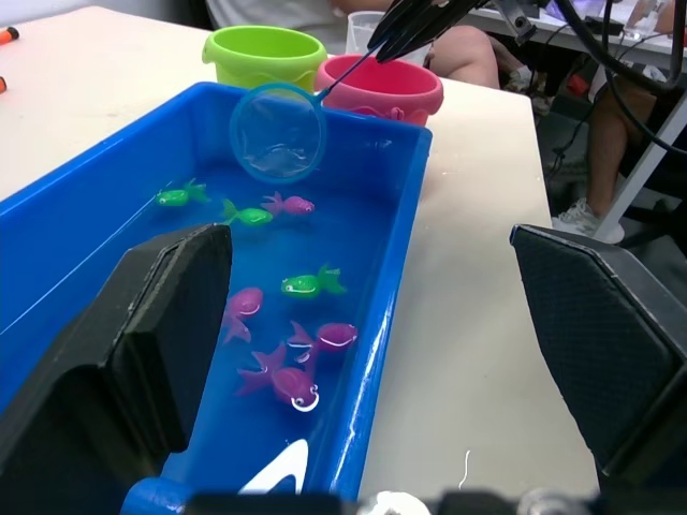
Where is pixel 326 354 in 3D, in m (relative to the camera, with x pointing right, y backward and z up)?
(-0.006, -0.222, -0.052)

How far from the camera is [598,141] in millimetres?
1208

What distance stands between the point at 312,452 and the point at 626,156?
4.477ft

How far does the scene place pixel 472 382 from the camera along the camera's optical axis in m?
0.238

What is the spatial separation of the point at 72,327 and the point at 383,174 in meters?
0.282

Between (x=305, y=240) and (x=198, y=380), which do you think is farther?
(x=305, y=240)

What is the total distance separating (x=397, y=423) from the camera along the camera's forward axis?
208 millimetres

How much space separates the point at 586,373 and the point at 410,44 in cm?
32.0

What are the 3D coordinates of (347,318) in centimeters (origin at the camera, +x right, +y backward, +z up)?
(0.5, -24.3, -3.6)

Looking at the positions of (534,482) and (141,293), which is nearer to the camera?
(141,293)

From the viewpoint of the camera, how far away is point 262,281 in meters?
0.260

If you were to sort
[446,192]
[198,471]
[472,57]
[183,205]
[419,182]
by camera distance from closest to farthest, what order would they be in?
[198,471] < [419,182] < [183,205] < [446,192] < [472,57]

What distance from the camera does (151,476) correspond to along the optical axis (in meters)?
0.067

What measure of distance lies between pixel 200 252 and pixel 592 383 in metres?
0.071

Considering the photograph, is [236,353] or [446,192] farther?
[446,192]

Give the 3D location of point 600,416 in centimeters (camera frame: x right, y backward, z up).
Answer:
(4.3, -6.8, -2.7)

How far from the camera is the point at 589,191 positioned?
1.301 m

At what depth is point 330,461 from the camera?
0.431 feet

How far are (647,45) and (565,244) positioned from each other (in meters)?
1.225

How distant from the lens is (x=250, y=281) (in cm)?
25.9

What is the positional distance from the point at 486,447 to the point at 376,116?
0.227 metres

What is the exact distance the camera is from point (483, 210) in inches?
15.22

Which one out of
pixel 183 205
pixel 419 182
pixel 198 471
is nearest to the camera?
pixel 198 471
